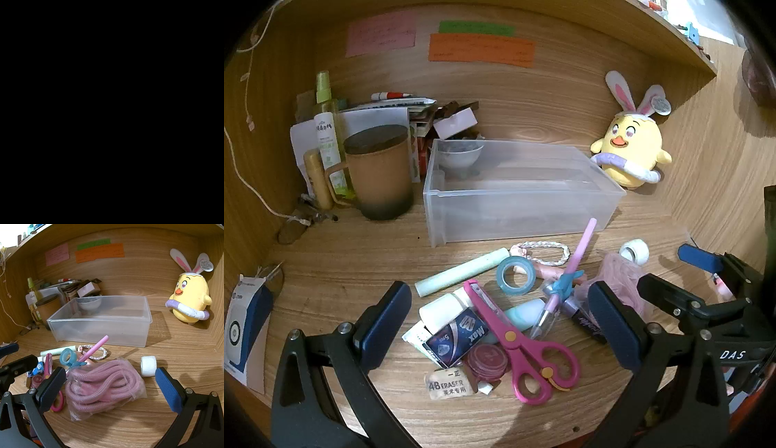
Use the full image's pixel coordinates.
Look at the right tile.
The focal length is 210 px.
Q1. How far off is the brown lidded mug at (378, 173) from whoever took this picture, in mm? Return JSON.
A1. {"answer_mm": 220}

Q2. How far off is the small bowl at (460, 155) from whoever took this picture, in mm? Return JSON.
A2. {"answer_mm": 338}

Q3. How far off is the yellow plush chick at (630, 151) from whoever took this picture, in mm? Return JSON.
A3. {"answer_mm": 360}

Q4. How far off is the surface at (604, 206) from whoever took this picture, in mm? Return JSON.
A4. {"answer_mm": 265}

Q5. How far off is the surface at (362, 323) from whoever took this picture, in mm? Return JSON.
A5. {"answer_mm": 64}

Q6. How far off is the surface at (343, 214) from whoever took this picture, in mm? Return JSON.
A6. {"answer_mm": 267}

